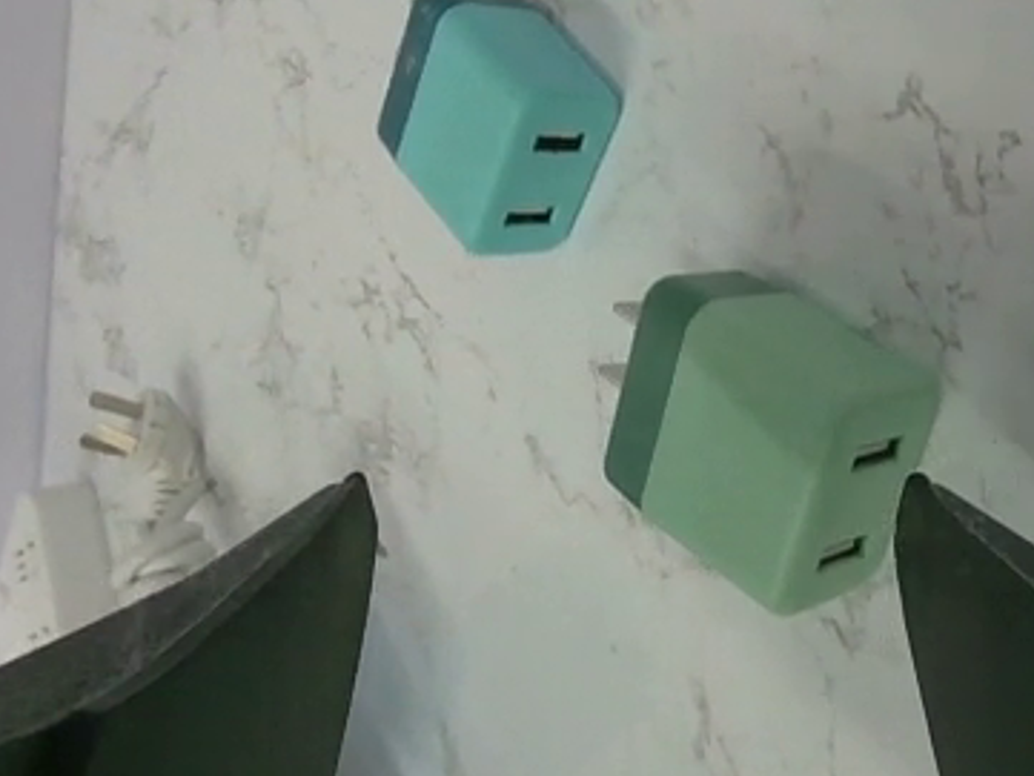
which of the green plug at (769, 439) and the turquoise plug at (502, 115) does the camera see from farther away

The turquoise plug.

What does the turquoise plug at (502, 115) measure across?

About 49 millimetres.

